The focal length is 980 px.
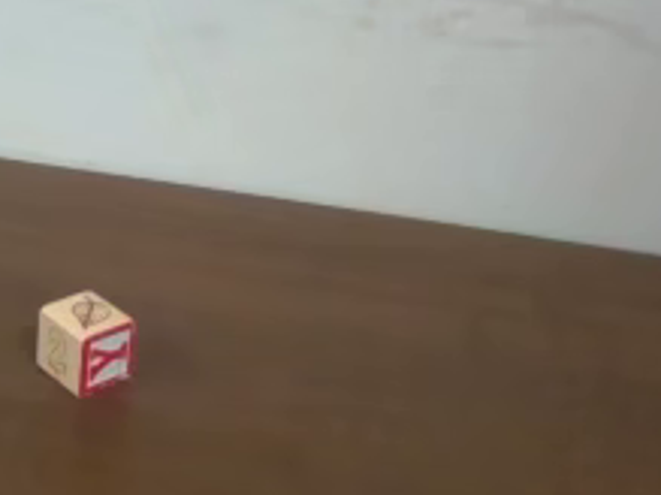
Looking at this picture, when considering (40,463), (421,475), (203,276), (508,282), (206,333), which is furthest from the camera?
(508,282)

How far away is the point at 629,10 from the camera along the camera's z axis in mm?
591

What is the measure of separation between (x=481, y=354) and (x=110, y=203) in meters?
0.24

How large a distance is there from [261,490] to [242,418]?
0.154ft

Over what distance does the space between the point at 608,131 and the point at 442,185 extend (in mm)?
98

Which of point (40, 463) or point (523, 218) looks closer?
point (40, 463)

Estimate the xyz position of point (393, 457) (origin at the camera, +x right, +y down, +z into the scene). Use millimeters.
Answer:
(24, 87, 416)

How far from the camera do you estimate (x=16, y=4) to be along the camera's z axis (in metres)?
0.59

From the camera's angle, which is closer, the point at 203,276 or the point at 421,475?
the point at 421,475

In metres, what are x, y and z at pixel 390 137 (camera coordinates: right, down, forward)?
(0.034, -0.067, 0.625)

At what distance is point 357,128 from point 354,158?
0.02 metres

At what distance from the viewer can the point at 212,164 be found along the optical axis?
63.4cm

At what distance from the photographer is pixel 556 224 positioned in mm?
649

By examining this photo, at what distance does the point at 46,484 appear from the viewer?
0.36m

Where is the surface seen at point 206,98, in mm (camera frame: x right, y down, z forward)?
(-79, -93, 615)

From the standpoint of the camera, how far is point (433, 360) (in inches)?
19.30

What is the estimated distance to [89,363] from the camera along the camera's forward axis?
40.3cm

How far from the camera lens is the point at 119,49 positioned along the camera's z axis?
60.1 centimetres

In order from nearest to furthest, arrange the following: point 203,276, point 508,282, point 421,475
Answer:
point 421,475
point 203,276
point 508,282

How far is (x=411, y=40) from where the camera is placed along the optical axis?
23.59 inches

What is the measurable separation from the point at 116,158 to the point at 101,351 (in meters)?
0.25

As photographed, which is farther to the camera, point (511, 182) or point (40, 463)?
point (511, 182)

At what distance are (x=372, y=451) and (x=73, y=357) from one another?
0.13m
